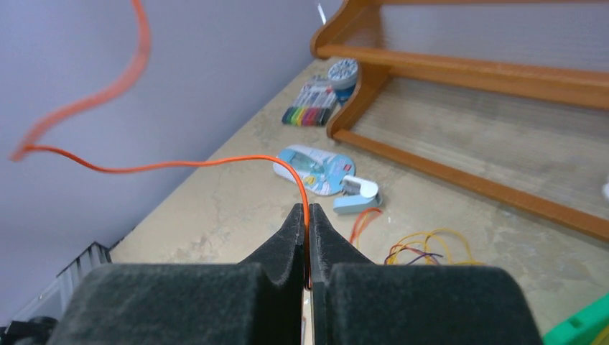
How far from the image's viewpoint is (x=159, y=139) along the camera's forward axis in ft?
2.138

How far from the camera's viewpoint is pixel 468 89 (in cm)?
48.9

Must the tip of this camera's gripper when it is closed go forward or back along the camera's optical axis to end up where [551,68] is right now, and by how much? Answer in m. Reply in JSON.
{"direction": "forward", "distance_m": 0.111}

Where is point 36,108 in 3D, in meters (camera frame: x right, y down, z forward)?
(-0.452, -0.115, 0.509)

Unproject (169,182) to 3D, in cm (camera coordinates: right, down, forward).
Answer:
(-31.8, 1.2, 70.4)

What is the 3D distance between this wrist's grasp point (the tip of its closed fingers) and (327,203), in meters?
0.329

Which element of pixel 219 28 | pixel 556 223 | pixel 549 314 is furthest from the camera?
pixel 219 28

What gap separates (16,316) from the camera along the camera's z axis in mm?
616

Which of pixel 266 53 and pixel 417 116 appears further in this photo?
pixel 266 53

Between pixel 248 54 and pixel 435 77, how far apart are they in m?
0.407

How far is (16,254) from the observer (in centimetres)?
57.7

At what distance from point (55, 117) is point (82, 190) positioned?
146 mm

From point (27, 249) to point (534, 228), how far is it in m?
0.823

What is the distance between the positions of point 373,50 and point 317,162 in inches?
7.92

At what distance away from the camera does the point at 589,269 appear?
0.298 m

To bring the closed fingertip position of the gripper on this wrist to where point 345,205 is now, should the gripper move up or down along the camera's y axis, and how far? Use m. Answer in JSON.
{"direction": "down", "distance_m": 0.024}

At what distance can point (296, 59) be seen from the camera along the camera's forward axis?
778mm

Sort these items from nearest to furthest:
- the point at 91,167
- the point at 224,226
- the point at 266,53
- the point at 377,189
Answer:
the point at 377,189
the point at 224,226
the point at 91,167
the point at 266,53

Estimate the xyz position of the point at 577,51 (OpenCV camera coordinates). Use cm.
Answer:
(24.5, -11.5, 28.2)

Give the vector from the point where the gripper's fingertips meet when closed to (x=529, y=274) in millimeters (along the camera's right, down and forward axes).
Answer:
(225, 84, 165)

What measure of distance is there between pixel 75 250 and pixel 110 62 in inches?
15.29

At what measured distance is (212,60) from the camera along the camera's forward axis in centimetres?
65.2

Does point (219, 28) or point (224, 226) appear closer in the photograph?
point (224, 226)

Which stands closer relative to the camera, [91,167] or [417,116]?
[417,116]

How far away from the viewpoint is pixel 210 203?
1.932 ft

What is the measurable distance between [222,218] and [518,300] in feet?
1.815

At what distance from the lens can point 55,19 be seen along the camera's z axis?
481 mm
